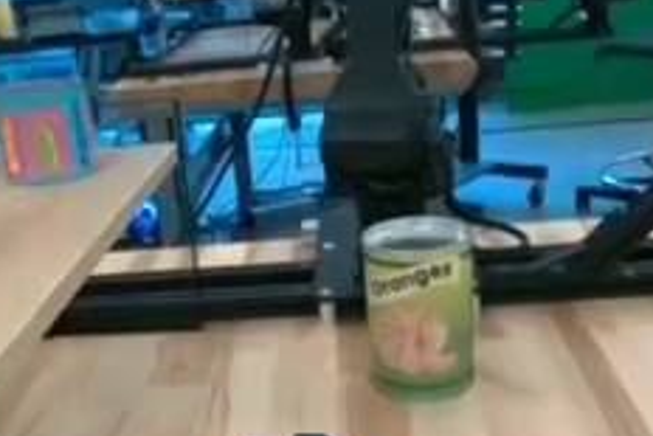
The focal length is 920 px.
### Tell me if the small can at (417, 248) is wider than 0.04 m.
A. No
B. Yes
B

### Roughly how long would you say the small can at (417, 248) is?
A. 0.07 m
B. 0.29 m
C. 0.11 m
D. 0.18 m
C

